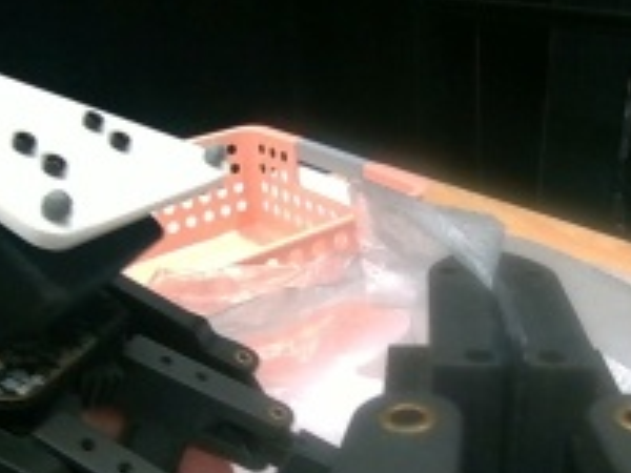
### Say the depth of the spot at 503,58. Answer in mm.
1530 millimeters.

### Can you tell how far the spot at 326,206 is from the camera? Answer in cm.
50.2 centimeters.

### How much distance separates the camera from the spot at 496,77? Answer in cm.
154.1 centimeters.

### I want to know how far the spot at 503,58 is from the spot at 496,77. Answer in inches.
1.7 inches.

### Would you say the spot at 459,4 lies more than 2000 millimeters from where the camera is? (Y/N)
N.

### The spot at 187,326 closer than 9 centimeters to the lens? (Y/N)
N.

